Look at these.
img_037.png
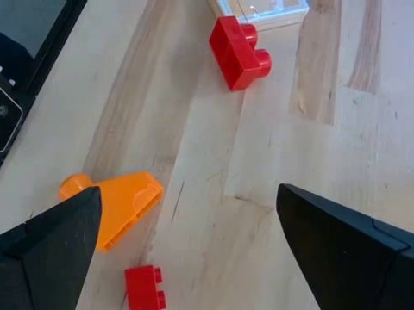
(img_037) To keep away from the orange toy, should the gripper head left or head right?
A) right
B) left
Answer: A)
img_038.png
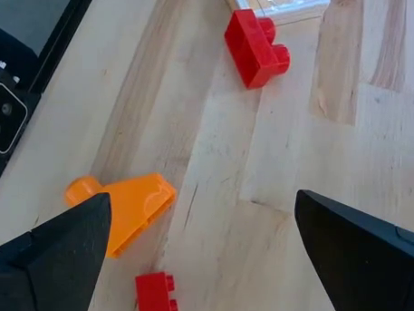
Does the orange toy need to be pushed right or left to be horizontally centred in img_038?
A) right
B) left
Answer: A)
